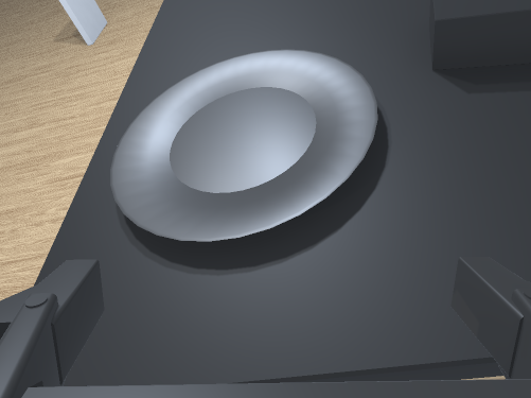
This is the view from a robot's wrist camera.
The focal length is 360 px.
Fingertips: closer than 40 cm to the plate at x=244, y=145? True or false? true
Which is closer to your fingertips, point x=302, y=328 or point x=519, y=48? point x=302, y=328
how far to strafe and how far to raise or lower to aim at point x=440, y=344 right by 9.4 cm, then down by 8.4 cm
